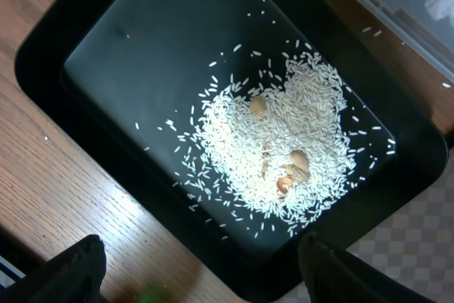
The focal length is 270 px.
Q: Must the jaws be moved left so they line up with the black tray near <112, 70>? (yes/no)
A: Yes.
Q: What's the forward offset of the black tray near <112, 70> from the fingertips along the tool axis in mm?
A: 162 mm.
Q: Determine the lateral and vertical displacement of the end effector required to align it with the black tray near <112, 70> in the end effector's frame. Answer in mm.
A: Left: 72 mm; up: 34 mm.
